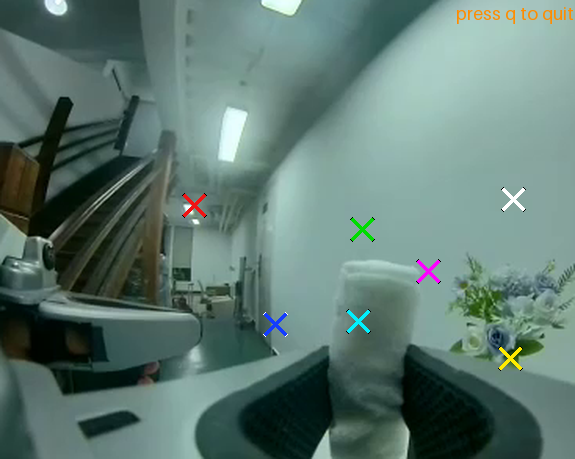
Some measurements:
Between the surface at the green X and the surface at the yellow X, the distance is 87 centimeters.
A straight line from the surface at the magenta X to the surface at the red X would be 411 centimeters long.
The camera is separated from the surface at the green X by 105 centimeters.
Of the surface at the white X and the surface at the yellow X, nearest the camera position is the surface at the yellow X.
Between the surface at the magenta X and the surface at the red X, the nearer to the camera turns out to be the surface at the magenta X.
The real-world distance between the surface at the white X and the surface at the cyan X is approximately 61 centimeters.
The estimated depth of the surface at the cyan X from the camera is 9 centimeters.
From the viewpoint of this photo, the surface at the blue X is 248 centimeters away.
